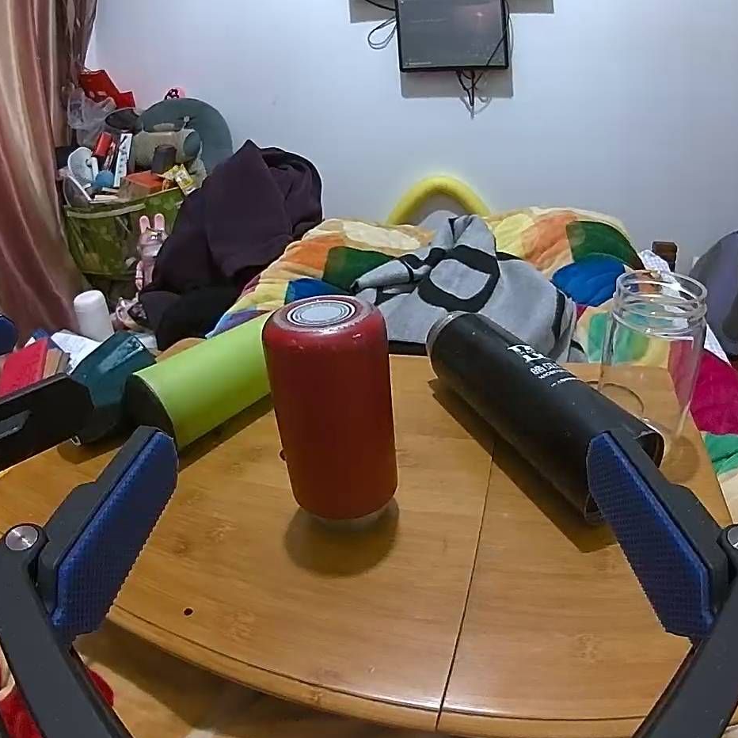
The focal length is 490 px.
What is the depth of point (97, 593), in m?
0.065
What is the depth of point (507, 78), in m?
1.666
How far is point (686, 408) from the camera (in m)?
0.272
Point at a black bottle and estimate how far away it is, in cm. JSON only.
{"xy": [539, 405], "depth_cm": 27.7}
